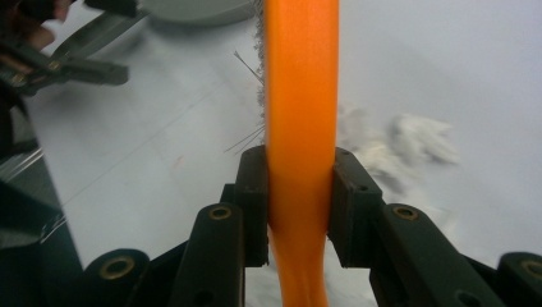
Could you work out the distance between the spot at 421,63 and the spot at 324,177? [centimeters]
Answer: approx 19.8 cm
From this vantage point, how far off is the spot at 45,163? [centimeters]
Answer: 28.5 cm or so.
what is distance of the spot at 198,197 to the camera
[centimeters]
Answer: Maybe 23.6 cm.
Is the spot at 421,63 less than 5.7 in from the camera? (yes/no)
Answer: No.
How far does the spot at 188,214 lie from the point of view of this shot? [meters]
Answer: 0.233 m from the camera.
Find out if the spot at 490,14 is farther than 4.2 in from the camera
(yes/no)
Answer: Yes.
